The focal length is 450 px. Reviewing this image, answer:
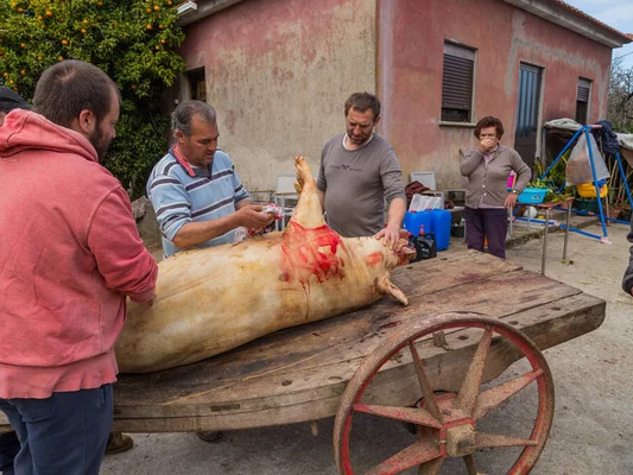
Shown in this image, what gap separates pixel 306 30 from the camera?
21.5ft

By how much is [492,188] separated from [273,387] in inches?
141

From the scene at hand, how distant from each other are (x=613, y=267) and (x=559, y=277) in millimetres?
1019

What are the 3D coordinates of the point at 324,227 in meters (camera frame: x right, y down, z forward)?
(0.04, -0.05, 2.15)

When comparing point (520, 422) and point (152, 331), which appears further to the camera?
point (520, 422)

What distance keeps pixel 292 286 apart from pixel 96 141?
3.16ft

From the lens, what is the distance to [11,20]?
768 cm

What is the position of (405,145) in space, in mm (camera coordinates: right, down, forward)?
(1297, -1341, 6552)

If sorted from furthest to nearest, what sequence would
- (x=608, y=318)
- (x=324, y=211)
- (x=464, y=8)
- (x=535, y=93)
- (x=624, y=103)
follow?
(x=624, y=103) → (x=535, y=93) → (x=464, y=8) → (x=608, y=318) → (x=324, y=211)

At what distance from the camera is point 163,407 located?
1.48 metres

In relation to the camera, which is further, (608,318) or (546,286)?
(608,318)

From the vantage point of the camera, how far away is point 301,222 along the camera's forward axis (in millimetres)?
2113

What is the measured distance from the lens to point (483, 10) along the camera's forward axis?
737cm

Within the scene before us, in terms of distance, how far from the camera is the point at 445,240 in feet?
20.1

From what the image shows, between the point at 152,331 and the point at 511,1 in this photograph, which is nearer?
the point at 152,331

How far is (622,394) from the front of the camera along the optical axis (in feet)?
9.54

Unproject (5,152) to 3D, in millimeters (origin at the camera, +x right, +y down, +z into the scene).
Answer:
(-829, -226, 1188)

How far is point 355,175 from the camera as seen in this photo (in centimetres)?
302

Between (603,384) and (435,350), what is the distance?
2038mm

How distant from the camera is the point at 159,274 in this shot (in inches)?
71.6

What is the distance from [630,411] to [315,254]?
2243 mm

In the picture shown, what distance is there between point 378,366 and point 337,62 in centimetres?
557

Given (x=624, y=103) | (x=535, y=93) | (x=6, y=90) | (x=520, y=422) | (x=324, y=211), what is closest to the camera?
(x=6, y=90)
